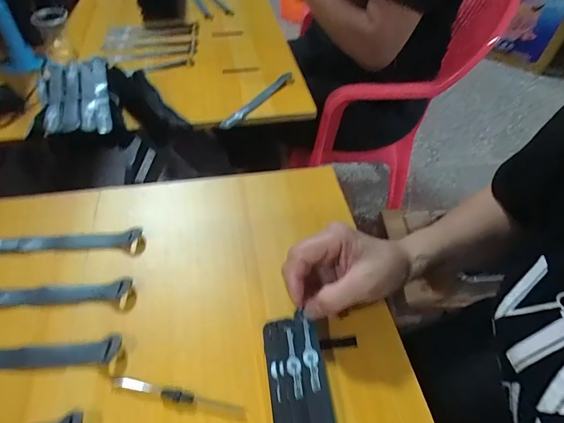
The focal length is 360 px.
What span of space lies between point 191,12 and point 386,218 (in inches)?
27.24

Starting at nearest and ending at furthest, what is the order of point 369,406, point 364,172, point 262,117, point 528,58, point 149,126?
point 369,406
point 149,126
point 262,117
point 364,172
point 528,58

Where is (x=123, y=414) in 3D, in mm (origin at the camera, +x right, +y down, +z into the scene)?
(-127, 162, 285)

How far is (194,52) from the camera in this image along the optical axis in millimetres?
745

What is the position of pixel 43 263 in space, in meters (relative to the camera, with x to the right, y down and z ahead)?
(-0.254, 0.056, 0.375)

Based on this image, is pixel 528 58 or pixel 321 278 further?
pixel 528 58

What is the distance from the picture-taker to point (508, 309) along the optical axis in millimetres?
300

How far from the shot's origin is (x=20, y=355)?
30.8 cm

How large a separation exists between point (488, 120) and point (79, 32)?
1.609 meters

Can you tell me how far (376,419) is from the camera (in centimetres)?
30.1

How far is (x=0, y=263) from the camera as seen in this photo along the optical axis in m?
0.370

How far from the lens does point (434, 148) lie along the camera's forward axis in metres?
1.508

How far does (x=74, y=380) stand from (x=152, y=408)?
0.074 metres

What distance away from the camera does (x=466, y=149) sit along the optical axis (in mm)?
1538

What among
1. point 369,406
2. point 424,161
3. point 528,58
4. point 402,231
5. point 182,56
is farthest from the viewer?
point 528,58

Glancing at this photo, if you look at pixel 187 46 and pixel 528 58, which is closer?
pixel 187 46

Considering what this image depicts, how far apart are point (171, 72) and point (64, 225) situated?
0.459 metres

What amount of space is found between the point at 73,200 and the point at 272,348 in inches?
11.24

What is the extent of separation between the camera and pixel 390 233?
93.7 cm

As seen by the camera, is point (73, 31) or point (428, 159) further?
point (428, 159)

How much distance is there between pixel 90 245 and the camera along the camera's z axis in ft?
1.270

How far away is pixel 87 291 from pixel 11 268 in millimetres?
98

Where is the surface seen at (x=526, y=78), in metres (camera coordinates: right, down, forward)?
(1.177, -0.643, 1.792)
